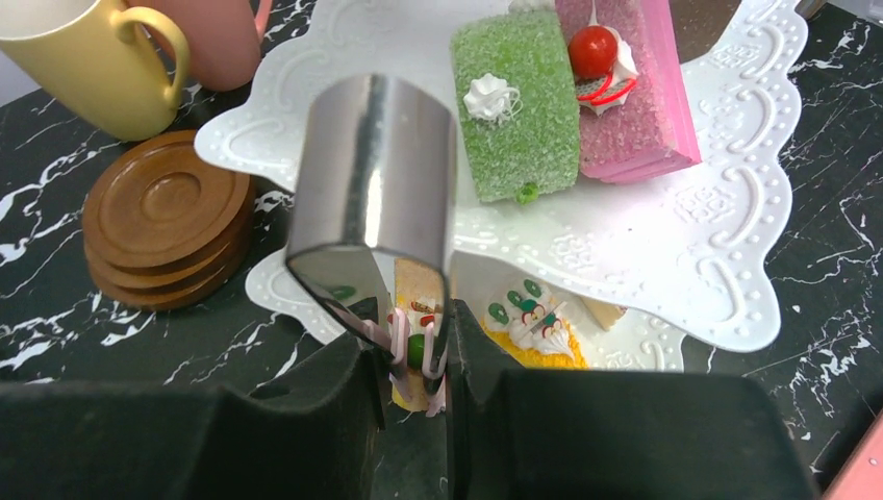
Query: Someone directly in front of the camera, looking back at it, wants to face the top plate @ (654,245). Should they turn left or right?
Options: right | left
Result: left
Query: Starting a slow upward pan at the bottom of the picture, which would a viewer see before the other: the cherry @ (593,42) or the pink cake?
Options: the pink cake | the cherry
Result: the pink cake
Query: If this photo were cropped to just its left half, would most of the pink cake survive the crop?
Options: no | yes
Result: no
